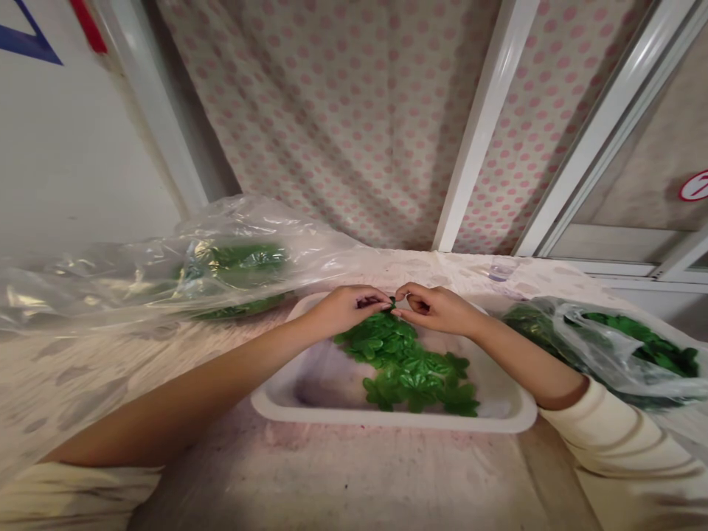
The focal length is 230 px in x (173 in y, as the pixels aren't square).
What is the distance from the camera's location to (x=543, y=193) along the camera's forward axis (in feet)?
2.16

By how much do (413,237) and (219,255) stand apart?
2.205 feet

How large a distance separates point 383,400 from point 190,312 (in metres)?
0.30

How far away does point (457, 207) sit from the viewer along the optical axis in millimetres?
634

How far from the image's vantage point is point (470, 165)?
565mm

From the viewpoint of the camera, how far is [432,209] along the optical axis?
2.425 ft

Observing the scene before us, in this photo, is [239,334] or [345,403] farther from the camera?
[239,334]

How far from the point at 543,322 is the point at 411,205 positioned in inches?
23.21

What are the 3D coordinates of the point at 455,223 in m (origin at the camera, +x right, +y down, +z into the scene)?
(0.311, -0.169, 0.671)

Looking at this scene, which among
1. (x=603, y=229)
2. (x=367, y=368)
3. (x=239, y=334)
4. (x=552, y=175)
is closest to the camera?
(x=367, y=368)

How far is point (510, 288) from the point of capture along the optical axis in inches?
20.56

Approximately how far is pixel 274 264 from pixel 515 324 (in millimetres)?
378

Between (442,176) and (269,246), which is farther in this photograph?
(442,176)

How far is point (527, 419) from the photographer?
8.04 inches

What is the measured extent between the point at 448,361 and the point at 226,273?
34.2 centimetres

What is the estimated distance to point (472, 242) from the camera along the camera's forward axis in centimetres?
81.6

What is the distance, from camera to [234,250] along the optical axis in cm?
34.0

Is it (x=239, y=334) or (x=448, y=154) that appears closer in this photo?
(x=239, y=334)

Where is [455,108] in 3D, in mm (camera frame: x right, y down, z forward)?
(263, -537, 567)

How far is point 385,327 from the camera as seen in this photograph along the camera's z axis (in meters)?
0.33

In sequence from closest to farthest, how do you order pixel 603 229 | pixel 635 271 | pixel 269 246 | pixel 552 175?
1. pixel 269 246
2. pixel 552 175
3. pixel 635 271
4. pixel 603 229

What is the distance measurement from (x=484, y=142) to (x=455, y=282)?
45.5 centimetres

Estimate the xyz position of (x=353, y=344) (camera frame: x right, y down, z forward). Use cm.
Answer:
(0.1, 15.0, 33.5)
